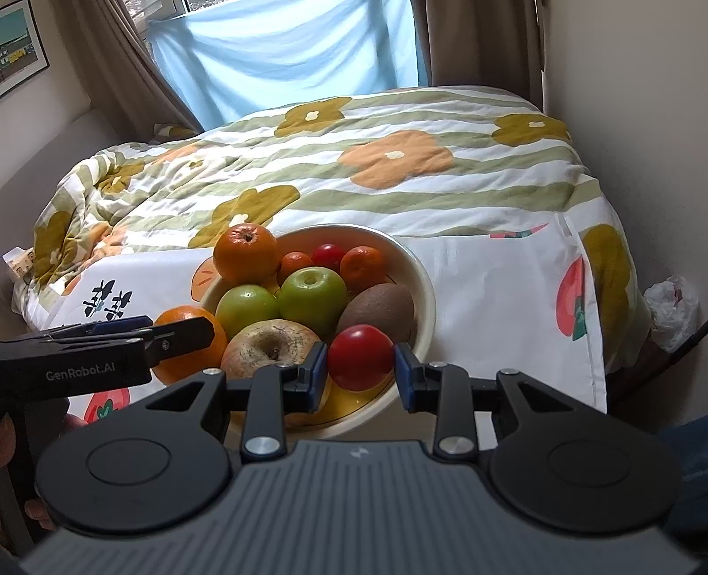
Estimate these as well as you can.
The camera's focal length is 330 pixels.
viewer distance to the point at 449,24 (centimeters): 98
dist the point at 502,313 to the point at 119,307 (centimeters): 44
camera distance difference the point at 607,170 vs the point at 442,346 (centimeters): 49
